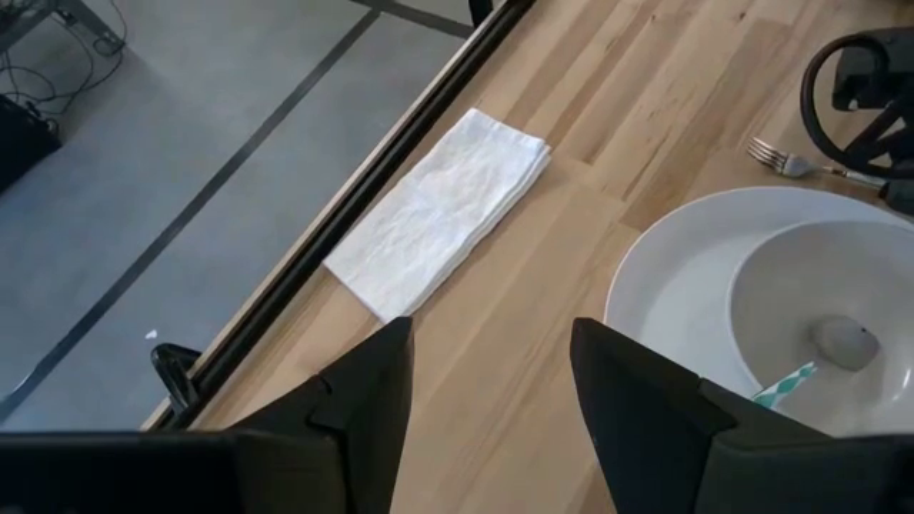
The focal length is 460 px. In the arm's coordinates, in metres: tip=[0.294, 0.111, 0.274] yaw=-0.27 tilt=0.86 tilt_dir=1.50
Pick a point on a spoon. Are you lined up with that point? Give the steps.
Spoon: pixel (846, 343)
Going straight down, the gripper lands at: (563, 456)
Error right in the image ≈ 0.202 m
Error up in the image ≈ 0.063 m
Image right, in the arm's axes = (cos(yaw), sin(yaw)) = (cos(-0.27), sin(-0.27)) = (0.964, -0.267)
Image up, in the arm's axes = (-sin(yaw), cos(yaw)) = (0.267, 0.964)
Move = error right · image right + error up · image up = 0.202 · (0.964, -0.267) + 0.063 · (0.267, 0.964) = (0.212, 0.007) m
Goal = tip + move = (0.294, 0.111) + (0.212, 0.007) = (0.506, 0.118) m
Length of the move = √(0.212² + 0.007²) = 0.212 m
Lined up (within 0.02 m)? 0.212 ≥ 0.02, so no
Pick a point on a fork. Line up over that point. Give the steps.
Fork: pixel (791, 166)
Going straight down, the gripper lands at: (563, 456)
Error right in the image ≈ 0.230 m
Error up in the image ≈ 0.234 m
Image right, in the arm's axes = (cos(yaw), sin(yaw)) = (cos(-0.27), sin(-0.27)) = (0.964, -0.267)
Image up, in the arm's axes = (-sin(yaw), cos(yaw)) = (0.267, 0.964)
Move = error right · image right + error up · image up = 0.230 · (0.964, -0.267) + 0.234 · (0.267, 0.964) = (0.284, 0.164) m
Goal = tip + move = (0.294, 0.111) + (0.284, 0.164) = (0.578, 0.275) m
Length of the move = √(0.284² + 0.164²) = 0.328 m
Lined up before moving (within 0.02 m)? 0.328 ≥ 0.02, so no
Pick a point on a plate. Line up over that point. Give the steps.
Plate: pixel (683, 257)
Going straight down, the gripper lands at: (563, 456)
Error right in the image ≈ 0.119 m
Error up in the image ≈ 0.154 m
Image right, in the arm's axes = (cos(yaw), sin(yaw)) = (cos(-0.27), sin(-0.27)) = (0.964, -0.267)
Image up, in the arm's axes = (-sin(yaw), cos(yaw)) = (0.267, 0.964)
Move = error right · image right + error up · image up = 0.119 · (0.964, -0.267) + 0.154 · (0.267, 0.964) = (0.156, 0.117) m
Goal = tip + move = (0.294, 0.111) + (0.156, 0.117) = (0.450, 0.228) m
Length of the move = √(0.156² + 0.117²) = 0.195 m
Lined up before moving (within 0.02 m)? 0.195 ≥ 0.02, so no
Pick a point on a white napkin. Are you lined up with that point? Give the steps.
White napkin: pixel (410, 242)
Going straight down, the gripper lands at: (563, 456)
Error right in the image ≈ -0.127 m
Error up in the image ≈ 0.200 m
Image right, in the arm's axes = (cos(yaw), sin(yaw)) = (cos(-0.27), sin(-0.27)) = (0.964, -0.267)
Image up, in the arm's axes = (-sin(yaw), cos(yaw)) = (0.267, 0.964)
Move = error right · image right + error up · image up = -0.127 · (0.964, -0.267) + 0.200 · (0.267, 0.964) = (-0.069, 0.227) m
Goal = tip + move = (0.294, 0.111) + (-0.069, 0.227) = (0.225, 0.338) m
Length of the move = √((-0.069)² + 0.227²) = 0.237 m
Lined up (within 0.02 m)? 0.237 ≥ 0.02, so no
